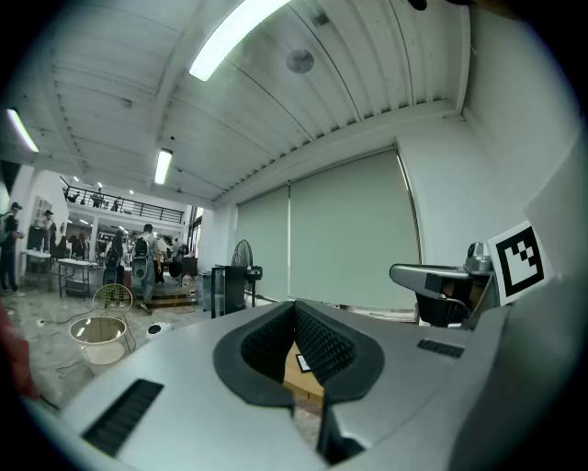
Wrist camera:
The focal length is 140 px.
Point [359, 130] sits 1.55 m from the camera.
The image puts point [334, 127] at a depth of 1.74 m.
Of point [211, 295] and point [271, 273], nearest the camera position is point [211, 295].
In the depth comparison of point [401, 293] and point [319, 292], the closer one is point [401, 293].
